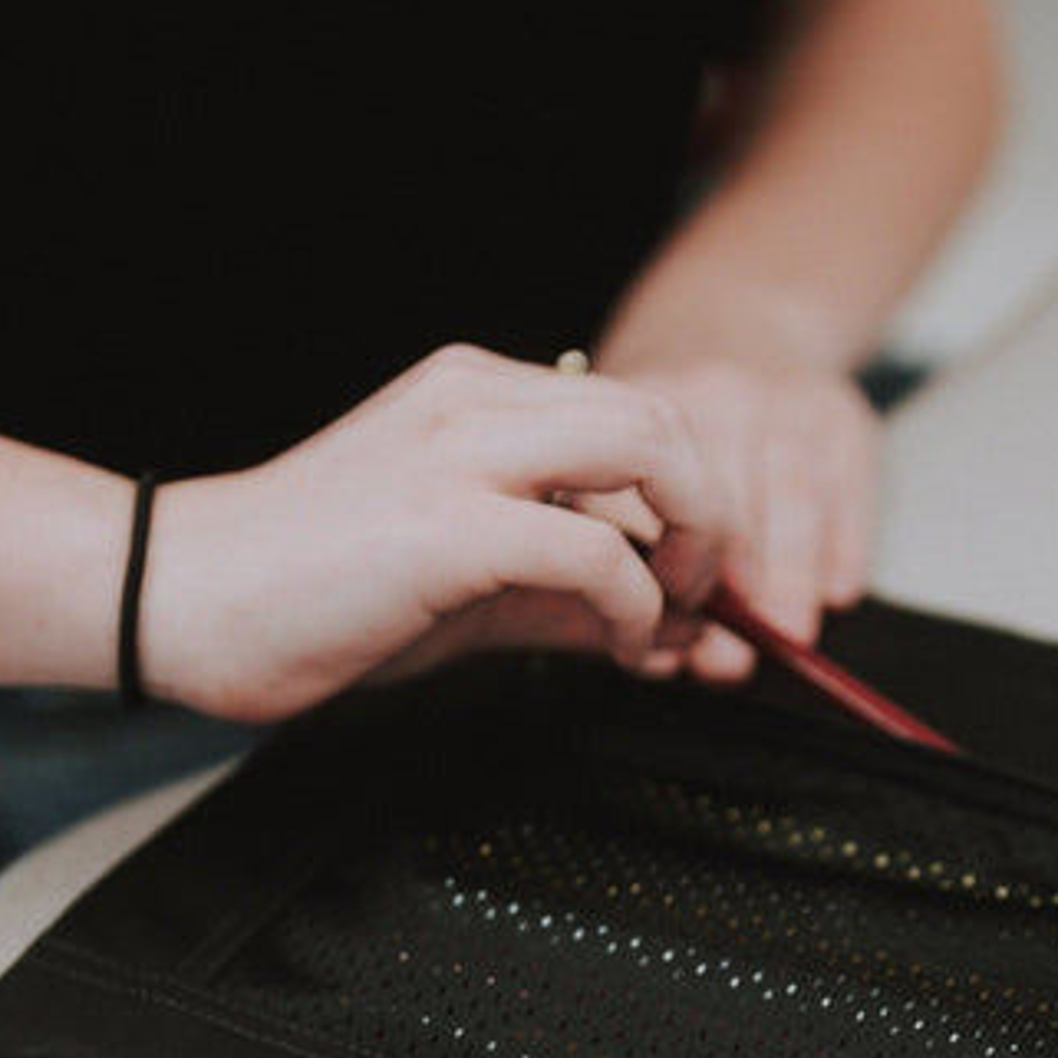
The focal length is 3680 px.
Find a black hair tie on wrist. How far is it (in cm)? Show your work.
Pixel: (133, 594)
Edges: (126, 706), (146, 472)
Size in the image = sqrt((146 - 126)**2 + (706 - 472)**2) = 235 px
Real size ~ 4.8 cm
Depth = focal length * real size / size in the image = 3680 * 4.8 / 235 = 75.2 cm
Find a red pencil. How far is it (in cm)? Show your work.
Pixel: (822, 670)
Edges: (710, 598), (954, 753)
Size in the image = sqrt((954 - 710)**2 + (753 - 598)**2) = 289 px
Real size ~ 6.1 cm
Depth = focal length * real size / size in the image = 3680 * 6.1 / 289 = 77.7 cm
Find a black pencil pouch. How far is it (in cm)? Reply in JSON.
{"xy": [871, 1026], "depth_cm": 71.2}
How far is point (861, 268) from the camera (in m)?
0.93
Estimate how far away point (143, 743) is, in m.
0.91
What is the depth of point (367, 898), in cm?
73.4
